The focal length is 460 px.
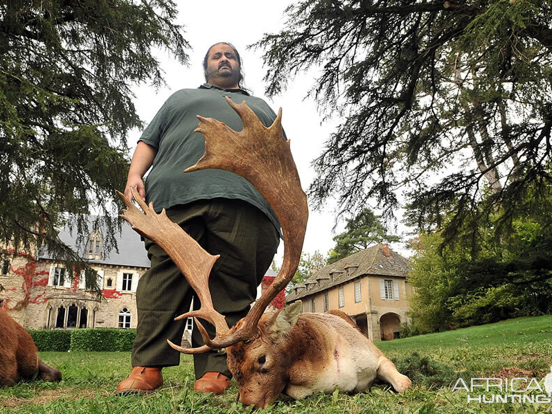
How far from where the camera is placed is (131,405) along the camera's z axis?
2264 mm

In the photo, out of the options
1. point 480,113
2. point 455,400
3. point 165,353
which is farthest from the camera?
point 480,113

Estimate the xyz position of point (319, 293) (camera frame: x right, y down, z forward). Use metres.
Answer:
(4.11, 8.14, 43.79)

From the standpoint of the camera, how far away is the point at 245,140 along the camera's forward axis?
8.28 feet

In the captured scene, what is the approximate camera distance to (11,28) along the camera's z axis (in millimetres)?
8083

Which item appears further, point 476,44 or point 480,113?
point 480,113

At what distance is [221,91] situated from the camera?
377 cm

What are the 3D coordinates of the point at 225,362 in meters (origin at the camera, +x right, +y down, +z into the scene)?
(-0.33, 1.01, 3.01)

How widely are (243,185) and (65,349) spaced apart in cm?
2645

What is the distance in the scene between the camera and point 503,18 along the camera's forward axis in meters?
5.08

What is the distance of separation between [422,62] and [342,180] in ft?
8.80

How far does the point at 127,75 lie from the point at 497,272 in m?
8.44

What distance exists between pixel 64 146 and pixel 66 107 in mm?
1509

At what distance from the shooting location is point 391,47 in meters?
8.78

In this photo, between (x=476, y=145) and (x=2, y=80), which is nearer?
(x=2, y=80)

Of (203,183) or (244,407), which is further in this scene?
(203,183)

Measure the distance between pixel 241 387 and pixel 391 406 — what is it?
714 millimetres

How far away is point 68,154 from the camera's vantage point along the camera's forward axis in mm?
7820

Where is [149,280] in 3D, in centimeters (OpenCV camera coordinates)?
(-87, 51, 318)

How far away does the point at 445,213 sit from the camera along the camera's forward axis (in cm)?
990

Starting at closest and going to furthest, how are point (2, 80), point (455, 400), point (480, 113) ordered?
point (455, 400) → point (2, 80) → point (480, 113)

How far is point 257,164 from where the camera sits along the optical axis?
8.20 ft

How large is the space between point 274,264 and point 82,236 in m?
40.5
